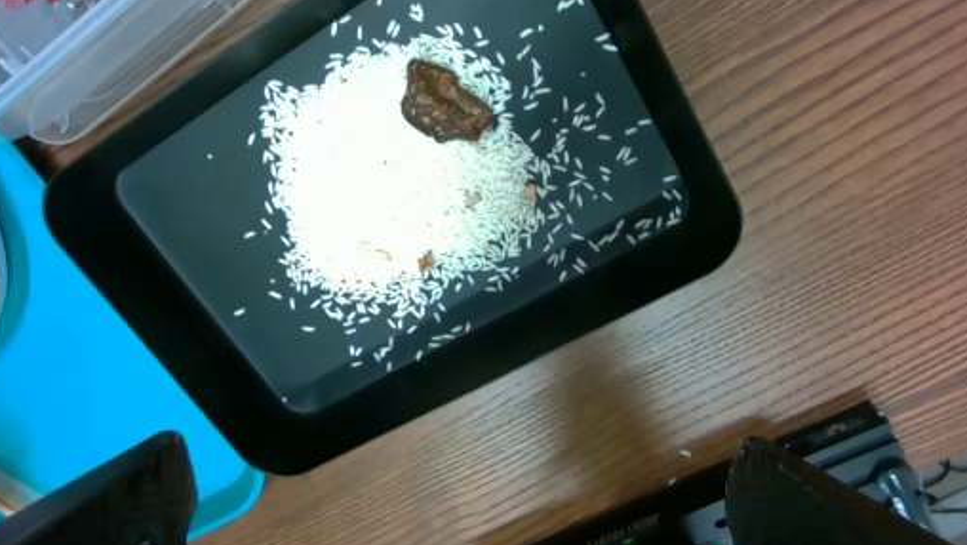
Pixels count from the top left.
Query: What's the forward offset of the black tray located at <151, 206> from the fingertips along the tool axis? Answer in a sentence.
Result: The fingertips would draw level with the black tray located at <151, 206> after a forward move of 22.2 centimeters.
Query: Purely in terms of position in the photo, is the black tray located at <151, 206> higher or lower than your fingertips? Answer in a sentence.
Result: In the photo, the black tray located at <151, 206> appears higher than the fingertips.
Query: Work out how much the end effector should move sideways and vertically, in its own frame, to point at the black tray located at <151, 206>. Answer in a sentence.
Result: The sideways and vertical offset from the gripper's axis to the black tray located at <151, 206> is 15.9 centimeters left and 4.4 centimeters down.
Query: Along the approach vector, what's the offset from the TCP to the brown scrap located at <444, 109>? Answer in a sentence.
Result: Counting only the direction the gripper points, the brown scrap located at <444, 109> is ahead of the jaw tips by 19.4 centimeters.
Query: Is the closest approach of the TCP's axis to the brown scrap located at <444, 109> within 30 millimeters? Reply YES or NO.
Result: YES
